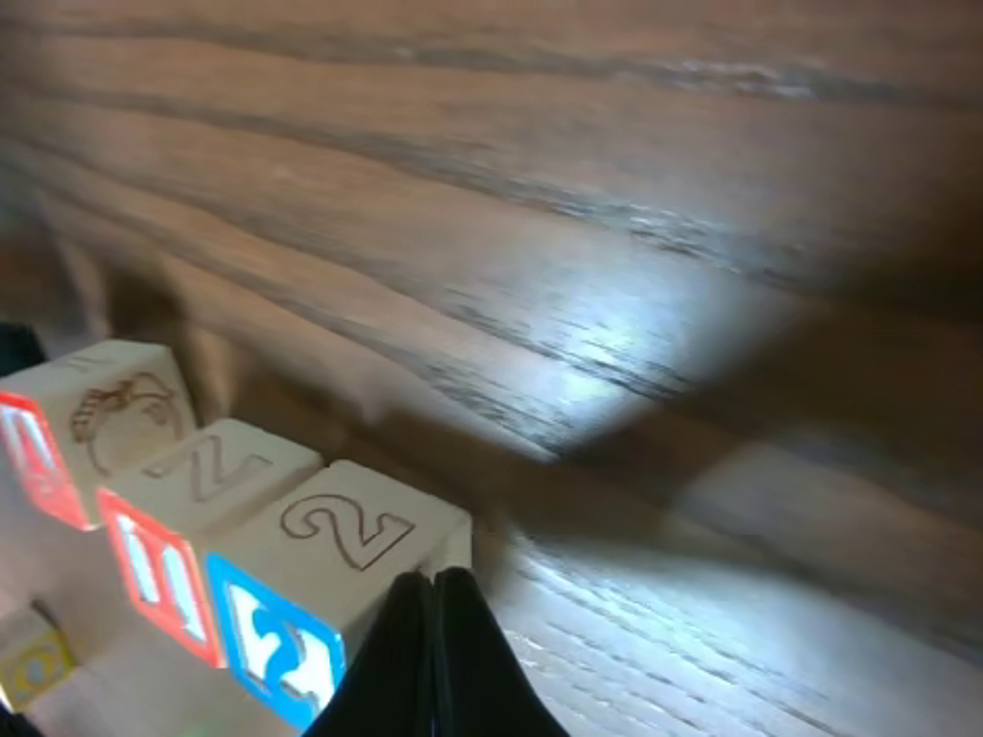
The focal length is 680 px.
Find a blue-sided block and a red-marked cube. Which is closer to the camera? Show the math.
Blue-sided block: pixel (284, 648), depth ≈ 9.5 cm
Red-marked cube: pixel (92, 410), depth ≈ 13.3 cm
Depths: 9.5 < 13.3
Answer: blue-sided block
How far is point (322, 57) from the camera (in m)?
0.09
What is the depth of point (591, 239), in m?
0.08
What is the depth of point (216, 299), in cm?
12.7
